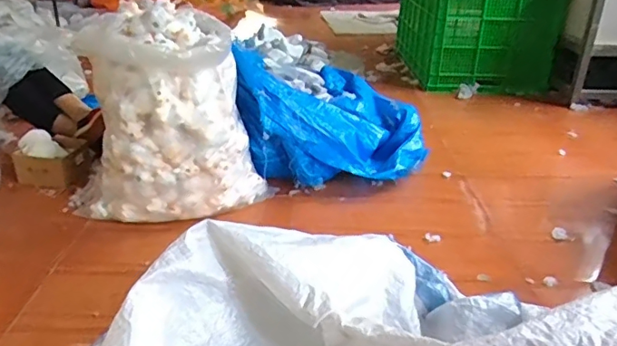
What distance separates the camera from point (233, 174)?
4.703ft

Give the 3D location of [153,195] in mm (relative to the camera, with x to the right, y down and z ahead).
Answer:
(-411, 59, 1357)

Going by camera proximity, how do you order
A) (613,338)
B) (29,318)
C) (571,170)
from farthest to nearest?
(571,170) → (29,318) → (613,338)

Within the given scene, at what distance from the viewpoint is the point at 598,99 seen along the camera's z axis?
236.3cm

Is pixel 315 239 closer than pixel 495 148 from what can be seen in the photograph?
Yes

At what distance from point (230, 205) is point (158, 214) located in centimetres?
20.4

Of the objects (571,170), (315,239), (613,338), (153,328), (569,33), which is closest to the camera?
(613,338)

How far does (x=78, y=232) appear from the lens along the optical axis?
1.415 meters

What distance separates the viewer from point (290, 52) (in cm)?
275.8

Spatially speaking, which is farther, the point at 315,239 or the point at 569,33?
the point at 569,33

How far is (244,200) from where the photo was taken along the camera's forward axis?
1.496 meters

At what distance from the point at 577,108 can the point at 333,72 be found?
112.5cm

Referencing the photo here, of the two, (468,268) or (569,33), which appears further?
(569,33)

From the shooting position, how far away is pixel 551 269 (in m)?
1.363

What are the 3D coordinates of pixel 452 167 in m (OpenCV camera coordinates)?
(0.525, -0.022, 1.862)

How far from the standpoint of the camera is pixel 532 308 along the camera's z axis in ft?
3.183

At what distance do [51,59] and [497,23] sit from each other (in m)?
1.891

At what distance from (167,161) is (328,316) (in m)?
0.732

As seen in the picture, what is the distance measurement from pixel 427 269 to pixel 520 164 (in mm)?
971

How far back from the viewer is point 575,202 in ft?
5.600

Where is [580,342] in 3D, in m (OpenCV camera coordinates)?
(0.315, 0.197, 0.592)

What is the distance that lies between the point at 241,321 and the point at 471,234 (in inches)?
32.67

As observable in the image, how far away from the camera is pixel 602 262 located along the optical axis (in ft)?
4.306
